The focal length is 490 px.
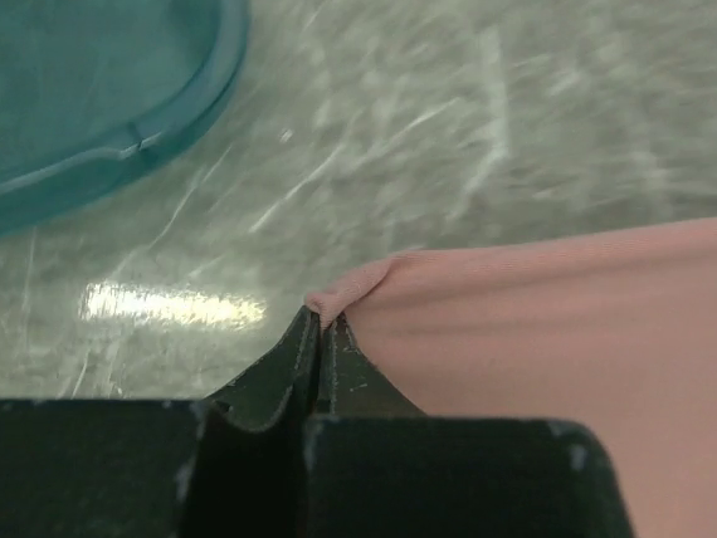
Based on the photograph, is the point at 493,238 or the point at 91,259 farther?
the point at 493,238

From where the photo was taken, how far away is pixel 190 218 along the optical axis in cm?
29.1

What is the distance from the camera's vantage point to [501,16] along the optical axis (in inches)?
14.19

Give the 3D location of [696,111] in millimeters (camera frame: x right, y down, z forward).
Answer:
(257, -120, 376)

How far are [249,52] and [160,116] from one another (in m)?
0.123

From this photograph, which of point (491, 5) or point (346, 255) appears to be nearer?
point (346, 255)

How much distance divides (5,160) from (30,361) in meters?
0.118

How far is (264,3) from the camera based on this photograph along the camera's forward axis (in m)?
0.328

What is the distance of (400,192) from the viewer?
318 millimetres

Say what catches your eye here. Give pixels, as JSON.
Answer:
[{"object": "pink cloth", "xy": [549, 333]}]

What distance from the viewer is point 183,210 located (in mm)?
291

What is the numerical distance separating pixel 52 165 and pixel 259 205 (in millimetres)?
114

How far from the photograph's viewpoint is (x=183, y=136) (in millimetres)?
231

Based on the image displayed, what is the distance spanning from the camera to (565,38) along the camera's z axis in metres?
0.367

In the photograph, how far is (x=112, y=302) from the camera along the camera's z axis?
0.274 metres

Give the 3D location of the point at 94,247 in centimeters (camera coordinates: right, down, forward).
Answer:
(-15.2, -1.3, 27.7)

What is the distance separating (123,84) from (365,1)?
0.173 meters

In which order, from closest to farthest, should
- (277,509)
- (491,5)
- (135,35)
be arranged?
(277,509), (135,35), (491,5)
